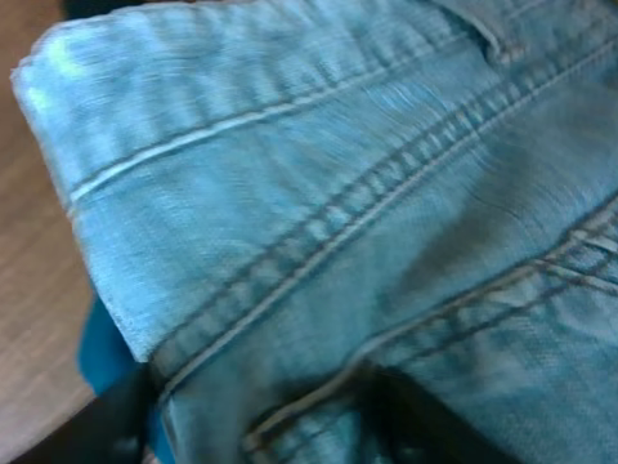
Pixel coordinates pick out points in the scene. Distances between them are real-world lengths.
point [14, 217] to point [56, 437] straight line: 17.2 centimetres.
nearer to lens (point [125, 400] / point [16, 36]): Point [125, 400].
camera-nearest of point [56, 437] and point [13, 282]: Point [56, 437].
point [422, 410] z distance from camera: 7.2 centimetres.
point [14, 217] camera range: 18.9 centimetres.
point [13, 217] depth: 18.9 centimetres.
